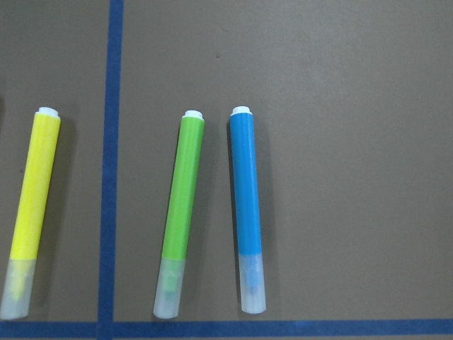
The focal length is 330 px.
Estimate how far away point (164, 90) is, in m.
0.227
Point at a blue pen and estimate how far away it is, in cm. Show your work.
Pixel: (241, 120)
Edge pixels: (240, 106), (254, 313)
Size in pixels = √((254 − 240)² + (313 − 106)²) = 207 px
Actual size ≈ 13.1 cm
Depth = focal length × actual size ÷ size in pixels = 330 × 13.1 ÷ 207 = 20.9 cm
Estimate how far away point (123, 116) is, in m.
0.225
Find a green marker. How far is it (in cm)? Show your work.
Pixel: (185, 173)
Edge pixels: (164, 318), (193, 111)
Size in pixels = √((193 − 164)² + (318 − 111)²) = 209 px
Actual size ≈ 13.1 cm
Depth = focal length × actual size ÷ size in pixels = 330 × 13.1 ÷ 209 = 20.7 cm
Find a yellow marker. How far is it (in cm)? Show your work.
Pixel: (46, 123)
Edge pixels: (12, 318), (48, 108)
Size in pixels = √((48 − 12)² + (318 − 108)²) = 213 px
Actual size ≈ 13.2 cm
Depth = focal length × actual size ÷ size in pixels = 330 × 13.2 ÷ 213 = 20.5 cm
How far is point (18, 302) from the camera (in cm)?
19.8
